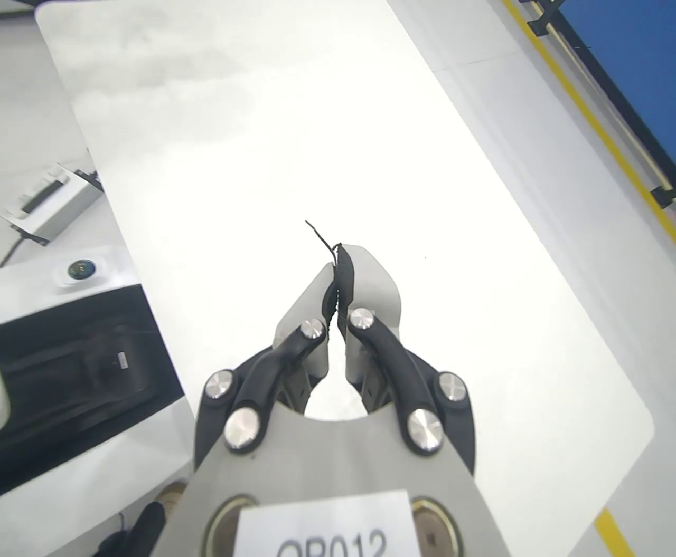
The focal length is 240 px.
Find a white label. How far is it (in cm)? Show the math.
Position in the image: (374, 525)
Edge pixels: (238, 523), (413, 523)
Size in pixels = 413 - 238 = 175 px
Real size: about 3.3 cm
Depth = focal length * real size / size in pixels = 240 * 3.3 / 175 = 4.5 cm
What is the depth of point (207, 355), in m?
0.273
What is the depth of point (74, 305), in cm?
52.4
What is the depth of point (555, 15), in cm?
153.9
